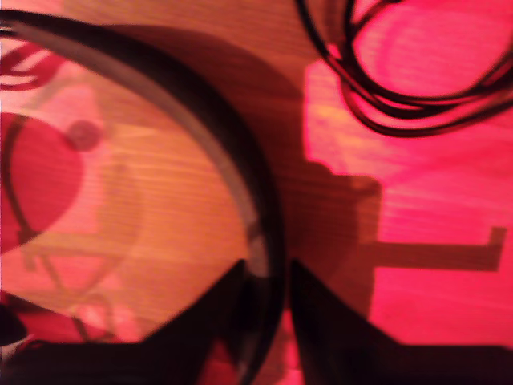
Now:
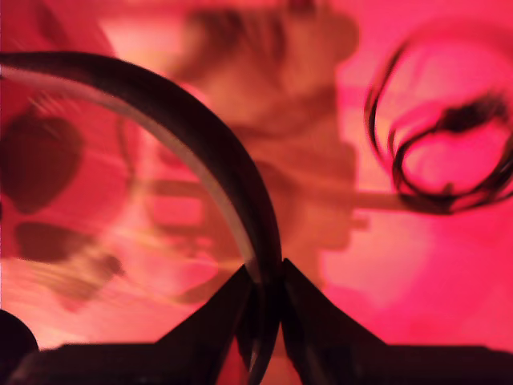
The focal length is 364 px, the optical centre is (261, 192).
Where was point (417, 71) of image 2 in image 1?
out of view
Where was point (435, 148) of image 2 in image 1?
[410, 21]
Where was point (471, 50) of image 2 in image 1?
out of view
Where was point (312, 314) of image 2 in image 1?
on the gripper
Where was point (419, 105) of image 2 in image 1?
out of view
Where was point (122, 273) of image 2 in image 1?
out of view
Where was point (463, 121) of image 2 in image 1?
out of view
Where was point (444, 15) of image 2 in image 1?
out of view
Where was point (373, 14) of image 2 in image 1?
out of view
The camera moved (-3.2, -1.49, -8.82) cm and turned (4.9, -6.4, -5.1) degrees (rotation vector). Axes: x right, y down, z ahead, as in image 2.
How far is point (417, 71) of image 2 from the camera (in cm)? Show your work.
Match in image 1: out of view, so can't triangulate
Estimated depth ~ 19.4 cm
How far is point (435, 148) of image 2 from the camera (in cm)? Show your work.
Match in image 1: (410, 21)
Lens distortion: small
With the camera's turn undone = (410, 21) rotated by (-4.9, 6.4, 5.1) degrees = (468, 65)
Disparity in y = 65 - 148 = -83 px
Pixels from centre = 65 - 192 = -127 px
Depth = (focal length * move down - pixels from centre * move ahead) / disparity = (364 * (-1.49) - (-127) * (-8.82)) / (-83) = (-542.36 - 1120.14) / (-83) = -1662.5 / (-83) = 20.0 cm
